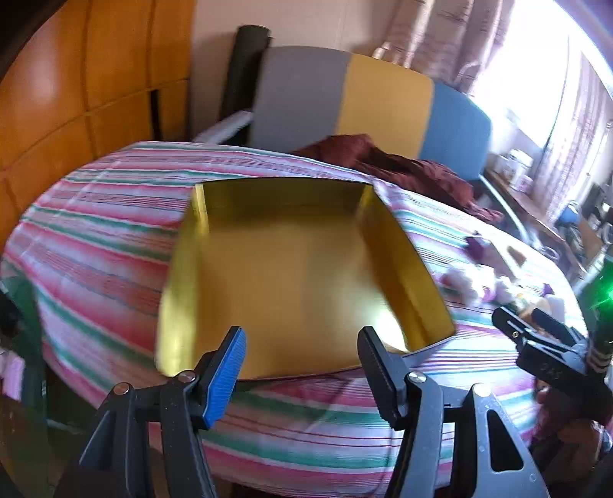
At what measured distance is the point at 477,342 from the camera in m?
0.244

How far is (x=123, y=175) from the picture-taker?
1.331ft

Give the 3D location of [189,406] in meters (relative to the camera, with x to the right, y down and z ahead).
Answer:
(-0.036, 0.045, 0.060)

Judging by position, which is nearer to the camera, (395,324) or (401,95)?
(395,324)

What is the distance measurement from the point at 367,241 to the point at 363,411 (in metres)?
0.236

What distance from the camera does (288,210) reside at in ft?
1.190

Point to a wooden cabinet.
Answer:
[76,95]

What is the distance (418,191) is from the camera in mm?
567

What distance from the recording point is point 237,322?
230mm

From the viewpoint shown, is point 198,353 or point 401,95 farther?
point 401,95

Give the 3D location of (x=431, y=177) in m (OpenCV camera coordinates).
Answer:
(0.375, -0.260, 0.569)

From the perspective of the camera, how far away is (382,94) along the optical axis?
74.1 cm

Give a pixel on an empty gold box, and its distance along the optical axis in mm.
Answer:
(283, 276), 278 mm

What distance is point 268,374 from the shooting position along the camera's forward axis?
200mm

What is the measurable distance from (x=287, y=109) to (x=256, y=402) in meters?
1.027

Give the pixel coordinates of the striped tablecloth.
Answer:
[95, 237]

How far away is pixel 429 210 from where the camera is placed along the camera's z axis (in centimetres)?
45.1

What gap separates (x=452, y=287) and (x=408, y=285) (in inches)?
3.73

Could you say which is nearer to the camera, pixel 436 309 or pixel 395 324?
pixel 436 309

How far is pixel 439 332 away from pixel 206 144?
0.639m
